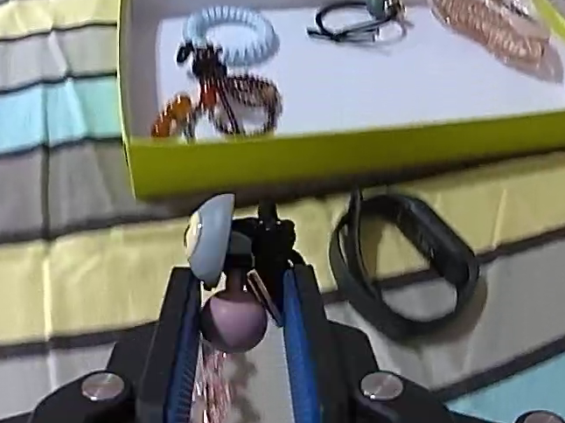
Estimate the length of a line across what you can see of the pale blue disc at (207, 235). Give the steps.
Physical size ≈ 1.9 cm
Edge pixels: (202, 283), (212, 198)
Size in pixels = √((212 - 202)² + (283 - 198)²) = 86 px
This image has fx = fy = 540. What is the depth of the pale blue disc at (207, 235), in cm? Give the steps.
Distance = focal length · physical size / size in pixels = 540 · 1.9 / 86 = 11.9 cm
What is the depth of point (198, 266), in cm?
11.1
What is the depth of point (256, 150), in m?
0.22
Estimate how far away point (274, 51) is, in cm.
30.7
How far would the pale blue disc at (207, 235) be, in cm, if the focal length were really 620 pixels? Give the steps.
Distance = focal length · physical size / size in pixels = 620 · 1.9 / 86 = 13.7 cm
